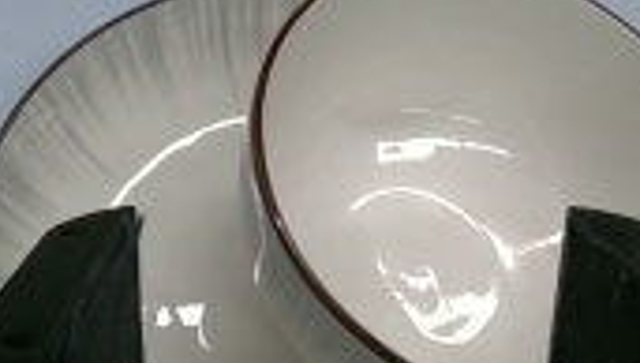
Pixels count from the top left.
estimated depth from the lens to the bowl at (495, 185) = 22 cm
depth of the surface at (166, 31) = 23 cm
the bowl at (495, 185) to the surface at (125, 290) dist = 15 cm
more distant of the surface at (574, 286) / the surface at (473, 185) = the surface at (473, 185)
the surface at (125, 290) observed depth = 9 cm
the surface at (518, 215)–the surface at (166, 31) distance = 11 cm
